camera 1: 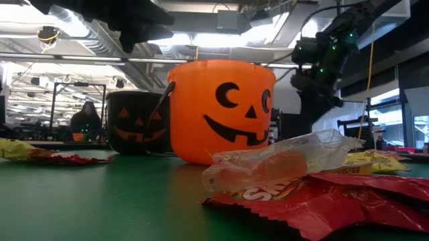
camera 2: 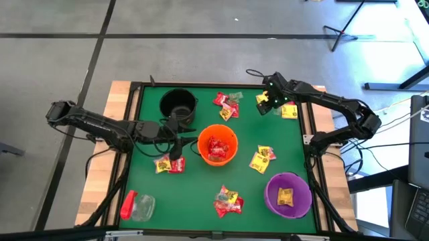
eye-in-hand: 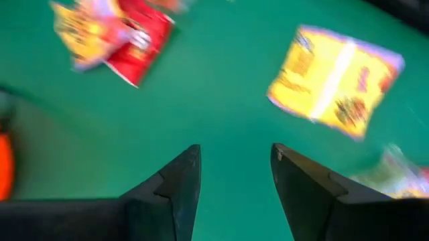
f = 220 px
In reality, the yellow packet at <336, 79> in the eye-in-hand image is 8.2 centimetres wide.
